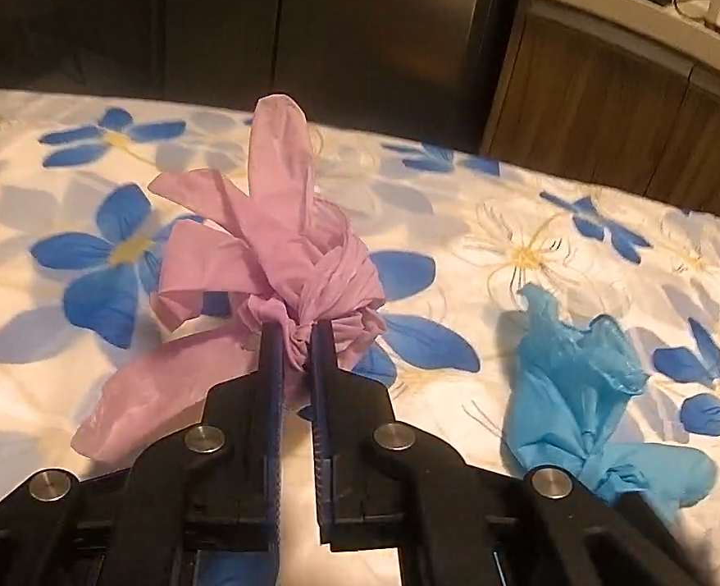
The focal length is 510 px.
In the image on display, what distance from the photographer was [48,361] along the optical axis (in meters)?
0.169

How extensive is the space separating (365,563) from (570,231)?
254mm

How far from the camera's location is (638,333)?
256mm

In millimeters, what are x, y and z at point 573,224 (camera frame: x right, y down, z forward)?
(151, -43, 331)

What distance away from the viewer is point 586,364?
0.599 feet

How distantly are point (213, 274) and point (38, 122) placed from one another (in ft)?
0.955

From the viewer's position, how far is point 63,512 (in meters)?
0.060

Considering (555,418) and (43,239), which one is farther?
(43,239)

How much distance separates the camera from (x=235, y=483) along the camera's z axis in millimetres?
76

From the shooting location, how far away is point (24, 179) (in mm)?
247

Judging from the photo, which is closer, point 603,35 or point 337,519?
point 337,519

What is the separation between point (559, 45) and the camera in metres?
0.722

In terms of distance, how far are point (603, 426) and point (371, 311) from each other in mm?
107

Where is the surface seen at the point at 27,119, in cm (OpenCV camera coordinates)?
(-25.2, -12.6, 30.8)

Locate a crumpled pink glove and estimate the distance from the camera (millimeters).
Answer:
[276, 247], 133 millimeters

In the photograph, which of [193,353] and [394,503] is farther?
[193,353]

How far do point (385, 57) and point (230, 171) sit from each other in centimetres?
56.2

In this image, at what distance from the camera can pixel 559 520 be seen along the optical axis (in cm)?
6.5
